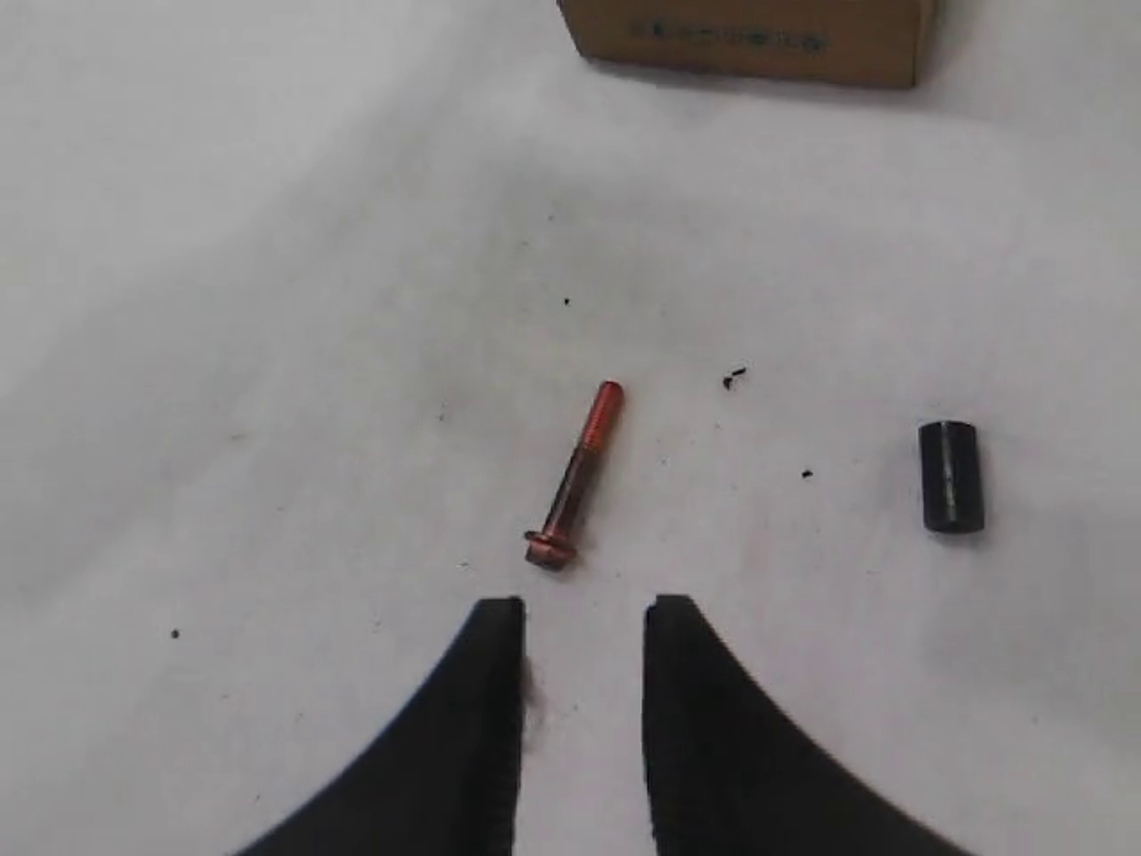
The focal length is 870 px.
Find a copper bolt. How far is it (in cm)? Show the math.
Location: (553, 551)
Edges: (539, 566), (623, 401)
Span in the image = √((623 − 539)² + (566 − 401)²) = 185 px
Actual span ≈ 7.0 cm
Distance from the camera = focal length × actual span ÷ span in the image = 870 × 7.0 ÷ 185 = 32.9 cm
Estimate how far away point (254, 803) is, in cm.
31.6
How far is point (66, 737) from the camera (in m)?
0.343
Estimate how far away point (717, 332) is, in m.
0.336
